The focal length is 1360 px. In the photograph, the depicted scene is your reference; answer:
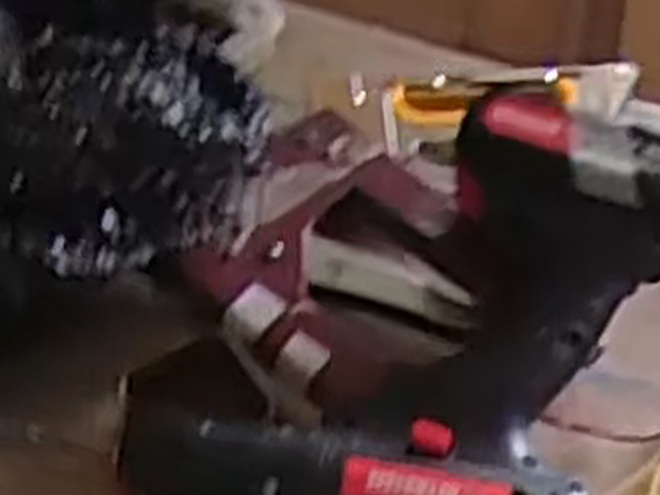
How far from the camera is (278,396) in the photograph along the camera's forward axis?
571 millimetres

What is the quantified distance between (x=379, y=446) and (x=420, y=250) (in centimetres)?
13.9

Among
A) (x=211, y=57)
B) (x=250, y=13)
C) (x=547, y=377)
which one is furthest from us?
(x=250, y=13)

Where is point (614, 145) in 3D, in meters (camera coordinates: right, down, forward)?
(0.117, -0.042, 0.554)

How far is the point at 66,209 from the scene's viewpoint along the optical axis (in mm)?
558

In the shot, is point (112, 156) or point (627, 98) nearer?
point (112, 156)

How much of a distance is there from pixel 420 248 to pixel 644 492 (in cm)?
15.9

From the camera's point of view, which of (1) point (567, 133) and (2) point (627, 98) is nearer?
(1) point (567, 133)

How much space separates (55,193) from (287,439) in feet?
0.451

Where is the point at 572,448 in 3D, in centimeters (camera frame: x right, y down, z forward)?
(10.5, 8.6, 57.6)

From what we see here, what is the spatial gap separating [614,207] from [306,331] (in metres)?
0.142

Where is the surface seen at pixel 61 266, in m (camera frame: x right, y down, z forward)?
(-0.106, 0.008, 0.550)

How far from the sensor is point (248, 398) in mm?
568

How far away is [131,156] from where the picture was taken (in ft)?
1.876

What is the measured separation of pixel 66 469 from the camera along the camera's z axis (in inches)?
21.53

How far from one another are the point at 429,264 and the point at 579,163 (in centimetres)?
9.5

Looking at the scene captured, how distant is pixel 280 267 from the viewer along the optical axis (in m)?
0.604

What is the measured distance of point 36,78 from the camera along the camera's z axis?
59.3 cm

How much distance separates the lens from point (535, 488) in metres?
0.500

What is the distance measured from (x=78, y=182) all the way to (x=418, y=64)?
0.899 feet

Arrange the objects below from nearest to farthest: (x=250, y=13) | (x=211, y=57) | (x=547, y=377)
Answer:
(x=547, y=377) < (x=211, y=57) < (x=250, y=13)

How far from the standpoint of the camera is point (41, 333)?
0.621m
